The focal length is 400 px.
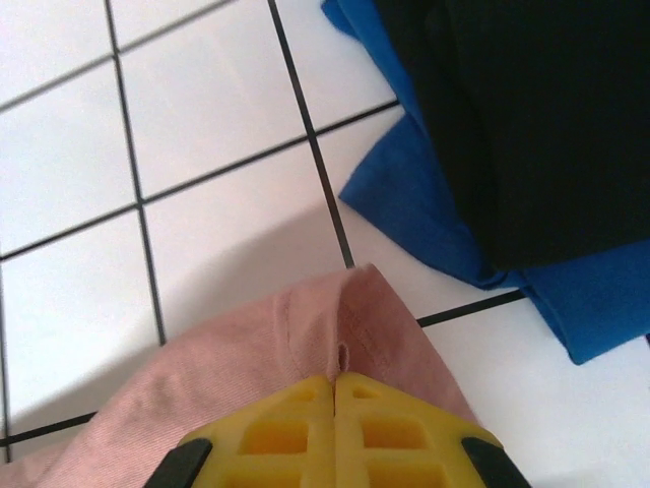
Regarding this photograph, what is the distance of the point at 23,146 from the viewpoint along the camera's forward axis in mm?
244

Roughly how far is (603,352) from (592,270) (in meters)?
0.029

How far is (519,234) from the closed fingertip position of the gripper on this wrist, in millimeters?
79

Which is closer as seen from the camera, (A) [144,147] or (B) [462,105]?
(B) [462,105]

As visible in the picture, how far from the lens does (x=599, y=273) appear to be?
5.24 inches

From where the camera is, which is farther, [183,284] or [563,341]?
[183,284]

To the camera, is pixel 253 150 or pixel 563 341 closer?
pixel 563 341

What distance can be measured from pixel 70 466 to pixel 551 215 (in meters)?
0.208

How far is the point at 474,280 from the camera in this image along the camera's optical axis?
0.496 ft

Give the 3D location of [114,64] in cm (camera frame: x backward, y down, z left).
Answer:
(-23.8, -11.0, 12.6)

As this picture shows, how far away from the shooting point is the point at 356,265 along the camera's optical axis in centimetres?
17.9

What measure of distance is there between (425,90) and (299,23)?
9.3 centimetres

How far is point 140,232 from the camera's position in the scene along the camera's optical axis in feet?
0.691

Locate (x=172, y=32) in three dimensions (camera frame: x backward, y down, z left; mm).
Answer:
(-231, -126, 89)

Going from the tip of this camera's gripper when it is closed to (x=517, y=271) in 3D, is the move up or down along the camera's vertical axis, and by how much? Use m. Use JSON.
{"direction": "up", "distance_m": 0.026}

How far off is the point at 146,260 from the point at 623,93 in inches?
8.29

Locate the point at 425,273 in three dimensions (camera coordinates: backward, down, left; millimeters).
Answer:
(-171, 11, -43)

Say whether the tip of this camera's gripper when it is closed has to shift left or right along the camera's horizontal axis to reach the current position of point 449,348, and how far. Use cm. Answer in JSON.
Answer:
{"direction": "right", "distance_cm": 4.9}

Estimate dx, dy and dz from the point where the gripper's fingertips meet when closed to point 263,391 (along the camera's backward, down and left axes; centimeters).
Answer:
(-5.1, 1.7, 2.4)

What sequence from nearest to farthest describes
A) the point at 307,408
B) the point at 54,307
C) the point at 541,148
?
1. the point at 307,408
2. the point at 541,148
3. the point at 54,307

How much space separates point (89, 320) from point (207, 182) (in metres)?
0.095

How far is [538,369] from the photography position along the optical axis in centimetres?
15.3

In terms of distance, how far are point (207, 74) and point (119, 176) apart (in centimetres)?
7.4

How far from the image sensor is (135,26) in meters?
0.239

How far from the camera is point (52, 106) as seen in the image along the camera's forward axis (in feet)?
0.801

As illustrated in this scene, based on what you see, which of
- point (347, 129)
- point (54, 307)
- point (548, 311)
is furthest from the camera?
point (54, 307)

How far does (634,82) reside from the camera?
0.125 m
